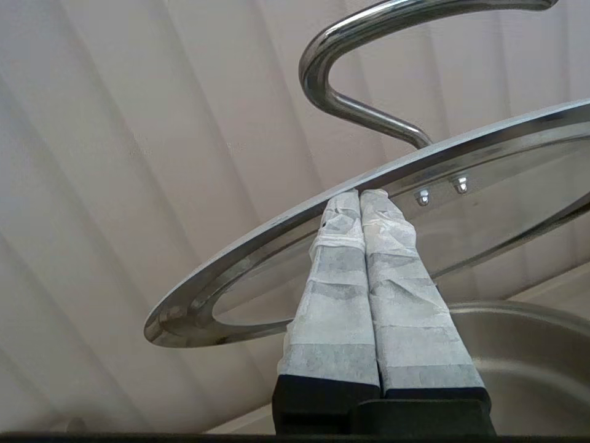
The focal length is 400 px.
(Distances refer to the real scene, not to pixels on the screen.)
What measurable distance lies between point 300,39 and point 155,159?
0.178 meters

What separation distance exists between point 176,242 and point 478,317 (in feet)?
1.052

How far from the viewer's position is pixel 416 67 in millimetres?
395

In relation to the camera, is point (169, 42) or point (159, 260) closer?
point (169, 42)

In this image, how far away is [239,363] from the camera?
1.638 feet

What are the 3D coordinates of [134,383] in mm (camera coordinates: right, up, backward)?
(-189, -193, -487)

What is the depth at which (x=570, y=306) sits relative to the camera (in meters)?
0.462

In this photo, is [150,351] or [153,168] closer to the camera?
[153,168]

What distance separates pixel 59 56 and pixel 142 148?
0.097m

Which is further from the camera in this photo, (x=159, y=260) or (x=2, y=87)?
(x=159, y=260)

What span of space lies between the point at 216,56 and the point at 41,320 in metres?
0.328

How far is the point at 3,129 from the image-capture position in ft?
1.216

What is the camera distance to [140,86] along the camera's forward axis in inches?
14.66

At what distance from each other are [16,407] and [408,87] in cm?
55.7

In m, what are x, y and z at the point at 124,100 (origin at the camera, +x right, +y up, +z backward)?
(-0.153, 0.109, -0.375)

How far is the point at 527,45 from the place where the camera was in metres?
0.401

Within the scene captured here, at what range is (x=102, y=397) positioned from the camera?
0.488 metres

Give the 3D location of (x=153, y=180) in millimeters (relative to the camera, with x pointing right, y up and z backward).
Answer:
(-137, 40, -404)

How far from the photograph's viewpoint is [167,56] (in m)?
0.366

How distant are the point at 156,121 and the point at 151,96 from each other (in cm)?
2.2

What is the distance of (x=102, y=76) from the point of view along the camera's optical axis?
0.366 metres
